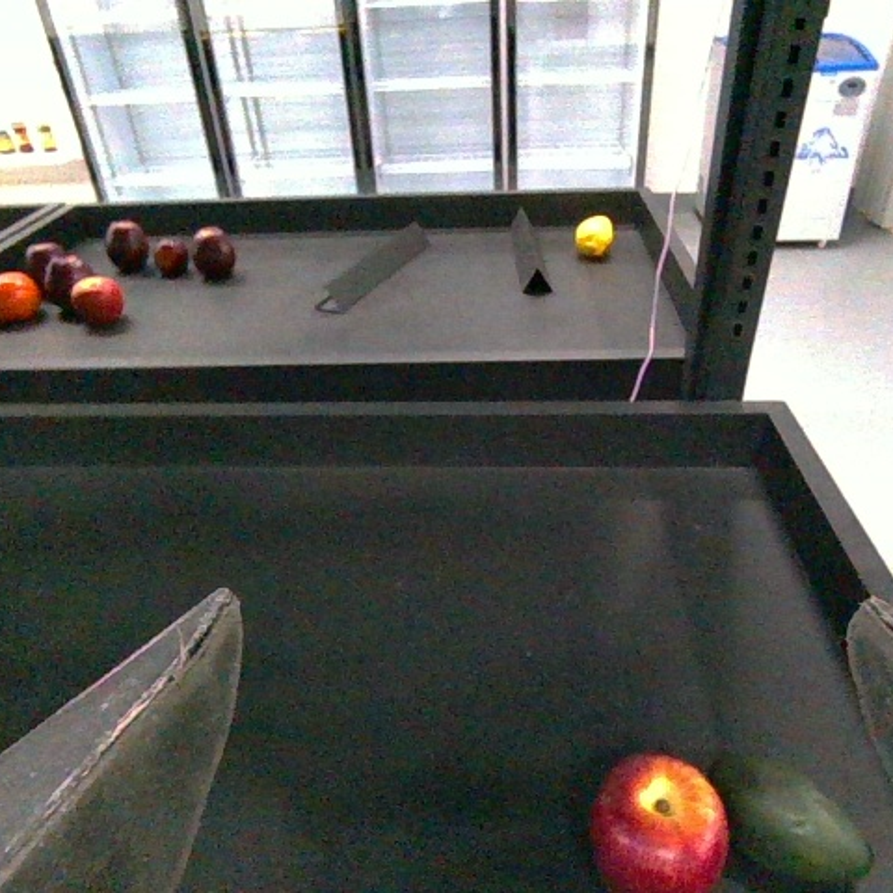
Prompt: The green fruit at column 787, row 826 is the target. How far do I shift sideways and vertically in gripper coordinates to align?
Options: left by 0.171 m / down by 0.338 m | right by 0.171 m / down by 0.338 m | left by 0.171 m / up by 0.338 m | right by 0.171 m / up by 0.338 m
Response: right by 0.171 m / down by 0.338 m

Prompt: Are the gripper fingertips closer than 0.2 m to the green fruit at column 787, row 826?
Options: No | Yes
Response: No

